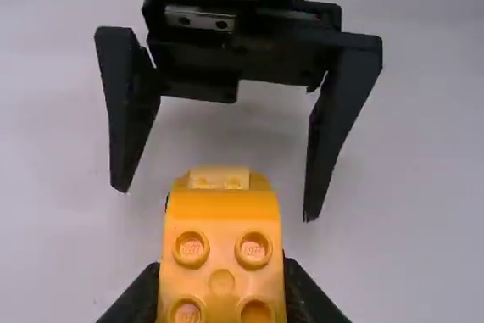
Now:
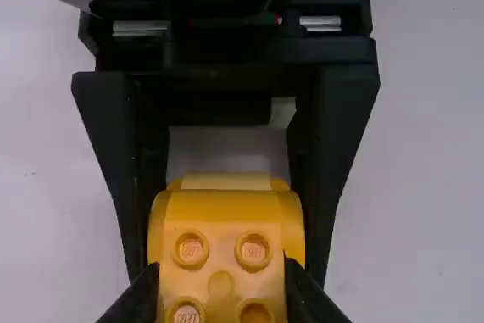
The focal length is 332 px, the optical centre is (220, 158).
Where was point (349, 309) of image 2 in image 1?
[319, 273]
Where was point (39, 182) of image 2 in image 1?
[100, 178]
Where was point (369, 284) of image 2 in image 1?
[334, 257]
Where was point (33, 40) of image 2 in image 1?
[97, 80]
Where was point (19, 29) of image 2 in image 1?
[87, 72]
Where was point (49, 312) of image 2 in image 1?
[105, 264]
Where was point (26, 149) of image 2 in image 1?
[91, 156]
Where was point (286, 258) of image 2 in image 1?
on the gripper
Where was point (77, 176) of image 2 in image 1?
hidden
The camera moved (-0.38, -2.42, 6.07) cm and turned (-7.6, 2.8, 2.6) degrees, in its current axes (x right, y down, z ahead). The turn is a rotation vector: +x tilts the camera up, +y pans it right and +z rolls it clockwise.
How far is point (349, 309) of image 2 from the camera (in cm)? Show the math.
In image 1: (319, 273)
Lens distortion: small
With the camera's turn undone = (319, 273) rotated by (7.6, -2.8, -2.6) degrees = (302, 220)
Disparity in y = 220 - 309 = -89 px
Pixels from centre = 220 - 158 = 62 px
Depth = (focal length * move down - pixels from centre * move ahead) / disparity = (332 * (-2.42) - 62 * 6.07) / (-89) = (-803.44 - 376.34) / (-89) = -1179.78 / (-89) = 13.3 cm
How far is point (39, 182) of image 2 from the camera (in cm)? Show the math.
In image 1: (100, 178)
Lens distortion: small
With the camera's turn undone = (100, 178) rotated by (7.6, -2.8, -2.6) degrees = (81, 140)
Disparity in x = 81 - 39 = 42 px
Pixels from centre = 81 - 220 = -139 px
Depth = (focal length * move right - pixels from centre * move ahead) / disparity = (332 * (-0.38) - (-139) * 6.07) / 42 = (-126.16 - (-843.73)) / 42 = 717.57 / 42 = 17.1 cm
